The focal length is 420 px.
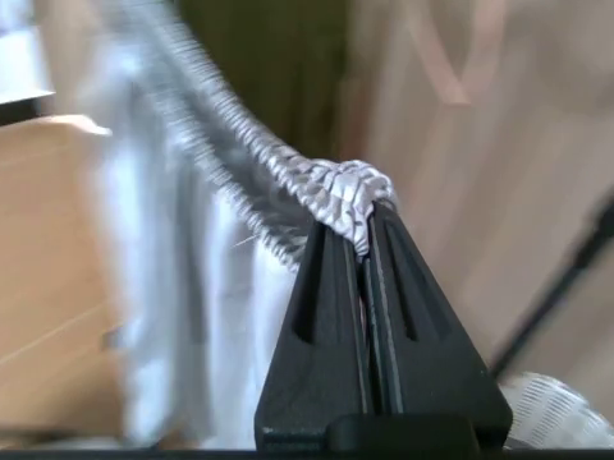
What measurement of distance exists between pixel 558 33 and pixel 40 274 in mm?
1288

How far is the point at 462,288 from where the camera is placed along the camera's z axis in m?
0.847

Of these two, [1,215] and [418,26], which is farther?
[1,215]

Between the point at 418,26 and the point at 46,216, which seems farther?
the point at 46,216

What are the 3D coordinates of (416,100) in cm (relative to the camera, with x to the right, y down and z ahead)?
(18.2, -21.6, 67.8)

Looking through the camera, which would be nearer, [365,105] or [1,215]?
[365,105]

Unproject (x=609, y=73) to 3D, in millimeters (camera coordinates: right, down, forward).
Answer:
(396, -205, 518)

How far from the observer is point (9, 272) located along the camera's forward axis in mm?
1144

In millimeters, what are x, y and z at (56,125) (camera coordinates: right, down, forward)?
(-851, -356, 1436)

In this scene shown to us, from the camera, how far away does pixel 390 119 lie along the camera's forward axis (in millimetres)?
723

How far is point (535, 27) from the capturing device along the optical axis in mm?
533

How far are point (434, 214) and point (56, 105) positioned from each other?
1202 millimetres

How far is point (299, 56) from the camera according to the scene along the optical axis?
75.8 centimetres

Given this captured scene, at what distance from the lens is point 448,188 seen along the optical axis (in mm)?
737

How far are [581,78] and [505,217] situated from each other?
25.2 centimetres

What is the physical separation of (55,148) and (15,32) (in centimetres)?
44.4

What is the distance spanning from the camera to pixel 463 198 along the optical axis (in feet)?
2.402

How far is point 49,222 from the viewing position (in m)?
1.276

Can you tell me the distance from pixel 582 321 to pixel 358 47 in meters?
0.639

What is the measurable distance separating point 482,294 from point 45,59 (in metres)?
1.277

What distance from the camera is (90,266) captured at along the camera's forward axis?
118.6 centimetres
